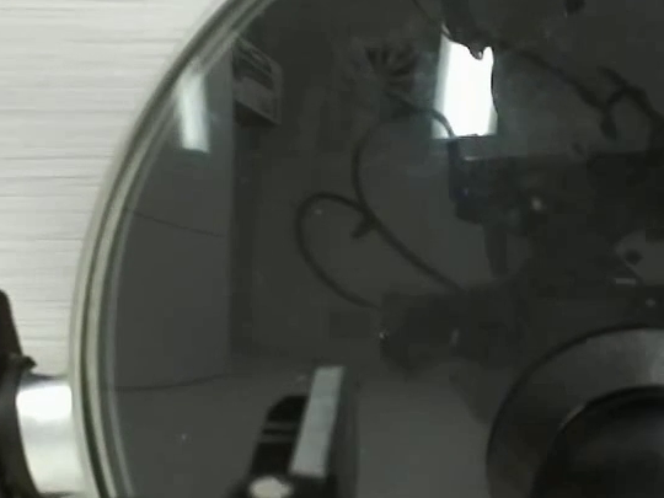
The distance of the surface at 368,15 from the surface at 62,37 is about 152mm.
The distance of the surface at 268,294 from the surface at 392,292 is about 29mm.
The distance of the surface at 616,410 from the surface at 333,223 is about 74mm.
Of the surface at 333,223 and the surface at 616,410, nearest the camera position is the surface at 616,410.
The camera's distance to the surface at 368,15 comes out to 189mm.
Of the surface at 268,294 and the surface at 62,37, nearest the camera position is the surface at 268,294.
The surface at 392,292 lies at roughly 195mm from the camera.
Measured from the camera, the surface at 186,126 is 204mm away.
